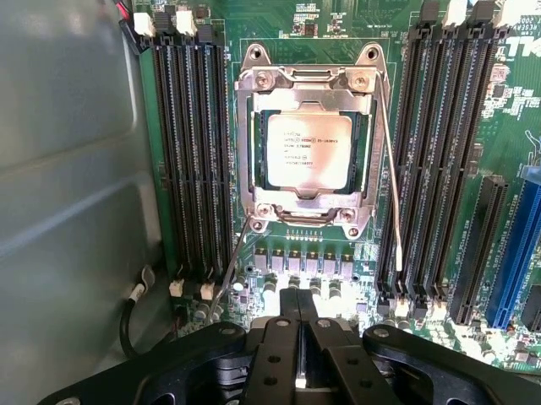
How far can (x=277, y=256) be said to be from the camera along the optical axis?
0.202m

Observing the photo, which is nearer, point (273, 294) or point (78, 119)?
point (78, 119)

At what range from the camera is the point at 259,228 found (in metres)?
0.204

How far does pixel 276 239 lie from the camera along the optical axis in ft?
0.671

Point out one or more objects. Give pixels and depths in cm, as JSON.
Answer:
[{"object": "cpu", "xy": [305, 149], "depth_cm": 17.4}]

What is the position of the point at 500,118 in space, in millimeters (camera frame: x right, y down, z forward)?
(114, -43, 162)

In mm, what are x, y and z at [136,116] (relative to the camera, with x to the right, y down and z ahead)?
(-73, -50, 182)

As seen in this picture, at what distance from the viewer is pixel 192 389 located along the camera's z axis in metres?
0.091

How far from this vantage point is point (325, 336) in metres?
0.101

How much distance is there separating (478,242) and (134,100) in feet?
0.658

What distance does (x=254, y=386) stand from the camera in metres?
0.073

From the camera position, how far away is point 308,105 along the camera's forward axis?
16.7 cm

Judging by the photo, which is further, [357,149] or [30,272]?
[357,149]

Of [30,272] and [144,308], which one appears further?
[144,308]

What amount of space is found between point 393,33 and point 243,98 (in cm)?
7.9

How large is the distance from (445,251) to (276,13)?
15.6cm

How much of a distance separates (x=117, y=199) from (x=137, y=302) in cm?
6.6

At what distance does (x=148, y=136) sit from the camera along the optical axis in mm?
192
